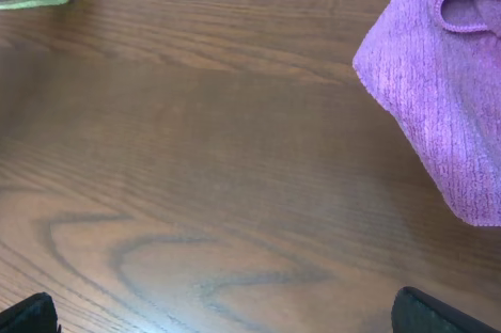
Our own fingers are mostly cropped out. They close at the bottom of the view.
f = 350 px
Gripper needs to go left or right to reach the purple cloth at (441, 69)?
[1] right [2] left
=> [1] right
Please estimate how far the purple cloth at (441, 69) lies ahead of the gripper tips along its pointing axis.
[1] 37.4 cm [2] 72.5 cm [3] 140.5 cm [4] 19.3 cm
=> [4] 19.3 cm
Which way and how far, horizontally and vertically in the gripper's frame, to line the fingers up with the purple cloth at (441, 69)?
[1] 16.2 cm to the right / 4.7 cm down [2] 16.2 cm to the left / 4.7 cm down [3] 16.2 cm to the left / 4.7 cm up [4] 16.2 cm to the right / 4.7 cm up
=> [4] 16.2 cm to the right / 4.7 cm up
